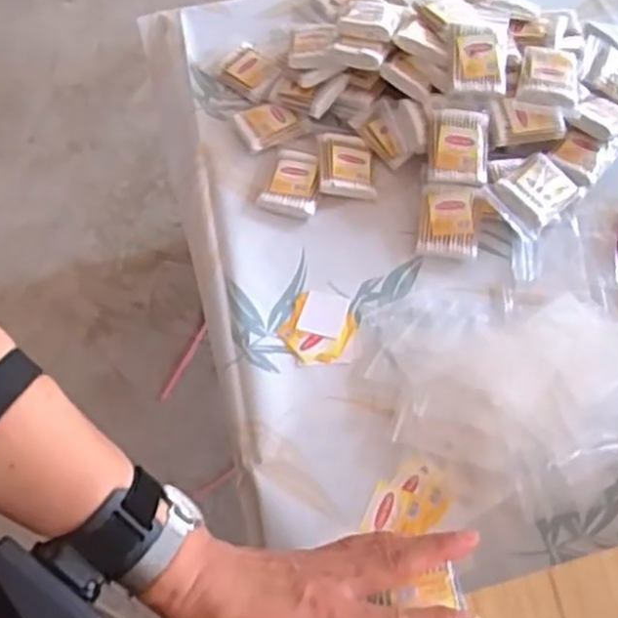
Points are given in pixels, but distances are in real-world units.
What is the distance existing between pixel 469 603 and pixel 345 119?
0.48 m

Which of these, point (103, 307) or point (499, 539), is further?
point (103, 307)

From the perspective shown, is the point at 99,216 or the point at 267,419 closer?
the point at 267,419

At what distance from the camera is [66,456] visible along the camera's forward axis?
424 millimetres

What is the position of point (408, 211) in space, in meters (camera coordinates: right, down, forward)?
(0.098, -0.096, 0.729)

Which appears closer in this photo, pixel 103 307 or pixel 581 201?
pixel 581 201

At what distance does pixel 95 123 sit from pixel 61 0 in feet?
1.41

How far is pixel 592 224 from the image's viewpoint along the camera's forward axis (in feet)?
2.37

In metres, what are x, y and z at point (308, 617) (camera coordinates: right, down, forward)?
(0.001, 0.173, 0.447)

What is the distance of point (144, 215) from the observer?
1.37 meters

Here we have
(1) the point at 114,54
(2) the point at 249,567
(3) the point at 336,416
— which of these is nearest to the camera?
(2) the point at 249,567

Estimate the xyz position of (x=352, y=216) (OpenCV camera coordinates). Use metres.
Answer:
(0.044, -0.092, 0.737)

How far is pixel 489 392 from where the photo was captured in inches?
23.44

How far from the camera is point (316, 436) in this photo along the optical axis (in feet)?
2.04

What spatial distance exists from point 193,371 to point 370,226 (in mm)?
563

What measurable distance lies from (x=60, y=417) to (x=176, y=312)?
0.84 meters

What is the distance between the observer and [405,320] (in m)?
0.67

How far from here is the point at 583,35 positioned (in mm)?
811

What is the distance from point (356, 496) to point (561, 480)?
158 mm

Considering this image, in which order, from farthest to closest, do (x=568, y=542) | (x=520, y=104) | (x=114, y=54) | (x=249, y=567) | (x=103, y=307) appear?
(x=114, y=54) > (x=103, y=307) > (x=520, y=104) > (x=568, y=542) > (x=249, y=567)

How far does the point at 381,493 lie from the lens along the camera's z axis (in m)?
0.60

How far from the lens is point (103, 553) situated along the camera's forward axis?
43.6cm

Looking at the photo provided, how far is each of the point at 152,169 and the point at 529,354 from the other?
3.258 ft
